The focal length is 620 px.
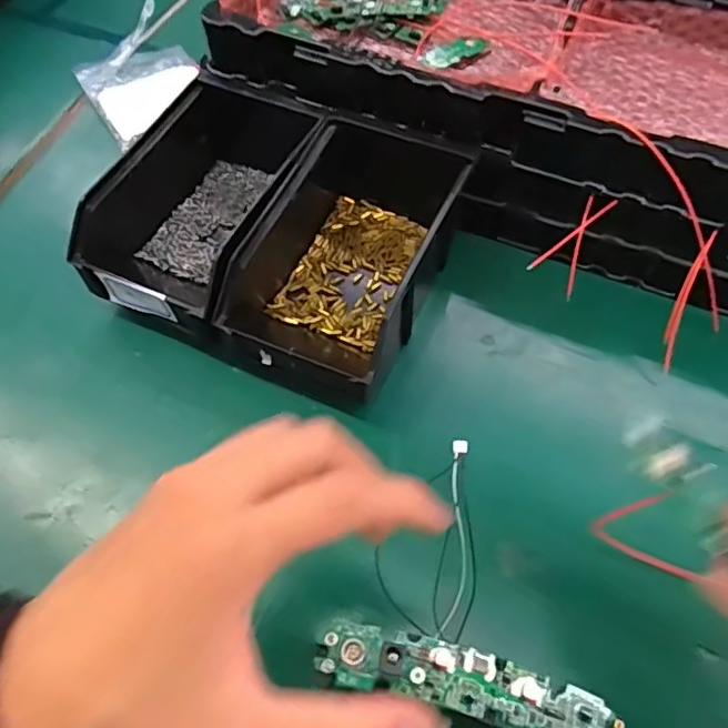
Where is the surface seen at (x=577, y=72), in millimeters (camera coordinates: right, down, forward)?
(149, -203, 434)

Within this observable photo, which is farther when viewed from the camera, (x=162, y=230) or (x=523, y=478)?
(x=162, y=230)

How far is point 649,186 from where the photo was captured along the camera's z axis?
1.245ft

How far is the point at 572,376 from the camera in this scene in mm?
403

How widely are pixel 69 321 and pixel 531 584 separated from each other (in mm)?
345

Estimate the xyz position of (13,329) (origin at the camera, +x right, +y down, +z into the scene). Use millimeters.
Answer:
(-241, -24, 428)

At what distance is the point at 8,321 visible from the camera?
16.97 inches

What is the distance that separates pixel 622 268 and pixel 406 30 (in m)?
0.231

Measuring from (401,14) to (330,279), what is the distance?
0.201 m

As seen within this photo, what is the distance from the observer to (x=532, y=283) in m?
0.448

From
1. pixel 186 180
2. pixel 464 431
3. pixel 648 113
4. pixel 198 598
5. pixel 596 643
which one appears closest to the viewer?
pixel 198 598

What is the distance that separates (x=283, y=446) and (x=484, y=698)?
0.414 feet

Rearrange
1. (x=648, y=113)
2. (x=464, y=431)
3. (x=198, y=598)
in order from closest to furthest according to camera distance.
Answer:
(x=198, y=598) < (x=464, y=431) < (x=648, y=113)

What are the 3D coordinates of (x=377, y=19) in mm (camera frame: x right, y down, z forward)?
(10, -251, 454)

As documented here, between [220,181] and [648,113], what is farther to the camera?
[220,181]

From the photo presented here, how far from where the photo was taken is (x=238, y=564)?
19.0 cm

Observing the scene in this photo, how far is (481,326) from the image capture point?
0.425 meters

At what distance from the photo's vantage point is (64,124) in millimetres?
524

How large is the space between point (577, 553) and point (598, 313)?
17.4 cm

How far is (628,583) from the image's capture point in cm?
33.0

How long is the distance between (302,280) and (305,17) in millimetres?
205

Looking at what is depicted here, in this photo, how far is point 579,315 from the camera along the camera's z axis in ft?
1.434

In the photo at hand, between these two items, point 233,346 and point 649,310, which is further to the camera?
point 649,310
